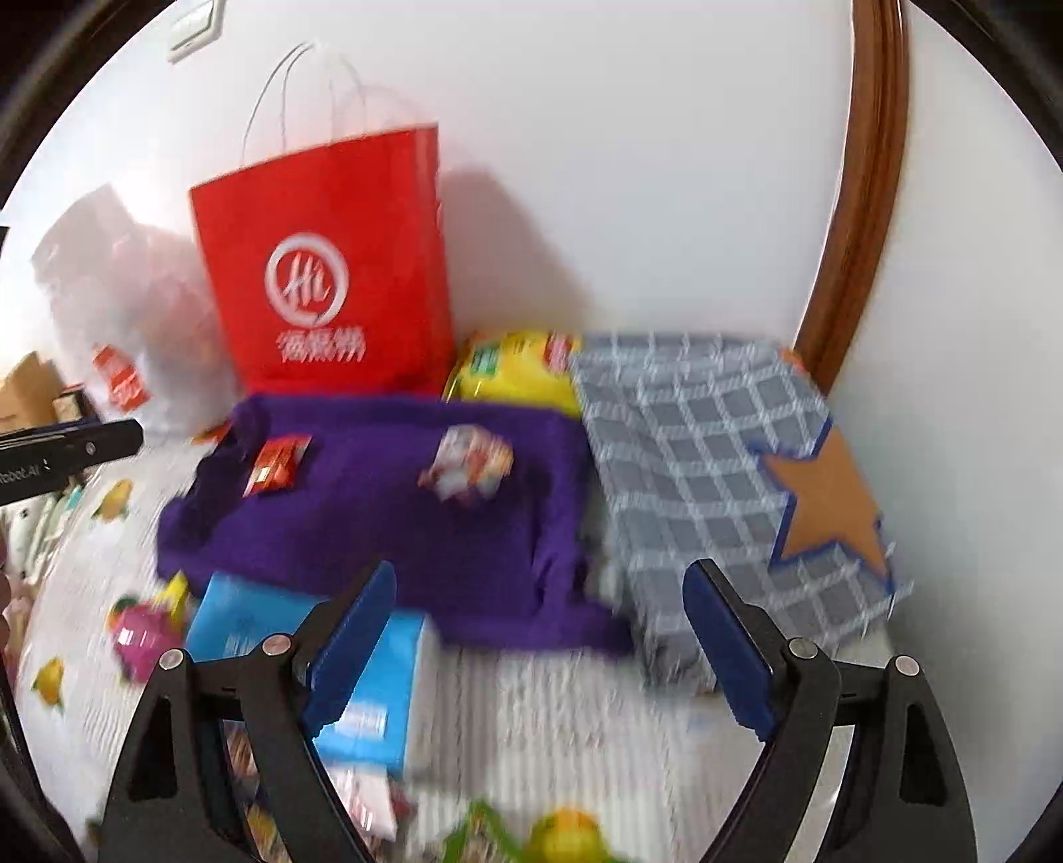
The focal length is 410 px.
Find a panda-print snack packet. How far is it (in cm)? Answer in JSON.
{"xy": [469, 462], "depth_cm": 27.0}
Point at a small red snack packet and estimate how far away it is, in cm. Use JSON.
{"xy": [276, 464], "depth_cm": 30.0}
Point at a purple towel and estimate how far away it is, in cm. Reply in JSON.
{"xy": [373, 525], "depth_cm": 29.1}
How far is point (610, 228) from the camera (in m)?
0.374
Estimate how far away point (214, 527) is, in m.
0.266
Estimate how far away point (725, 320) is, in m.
0.448
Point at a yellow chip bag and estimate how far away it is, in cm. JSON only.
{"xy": [512, 366], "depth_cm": 38.3}
